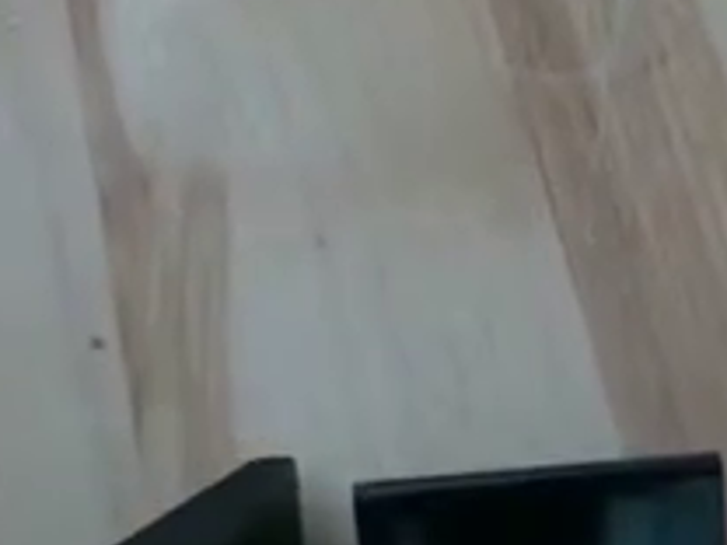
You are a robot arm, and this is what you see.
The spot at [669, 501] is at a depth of 4.1 inches.
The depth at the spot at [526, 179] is 4.8 inches.
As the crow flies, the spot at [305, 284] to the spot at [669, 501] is 1.7 inches.
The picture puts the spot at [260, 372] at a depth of 4.6 inches.
